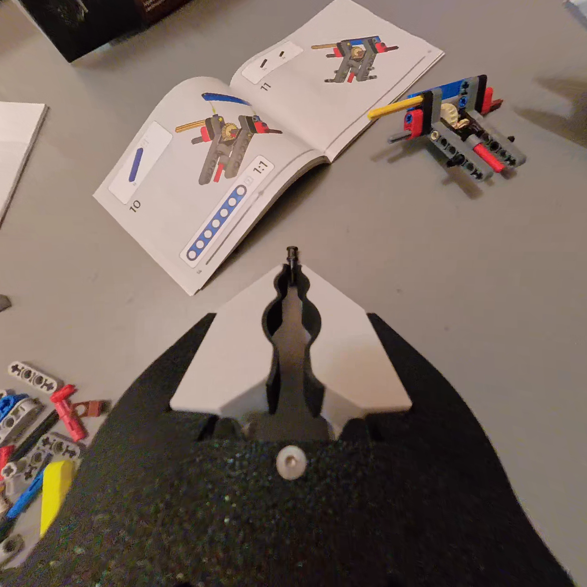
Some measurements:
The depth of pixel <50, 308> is 15.0 cm.
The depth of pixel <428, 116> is 15.6 cm.
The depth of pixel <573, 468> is 12.5 cm.
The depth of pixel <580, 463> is 12.6 cm.
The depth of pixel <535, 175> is 16.7 cm.
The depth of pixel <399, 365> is 7.6 cm.
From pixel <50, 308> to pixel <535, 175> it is 32.6 cm.
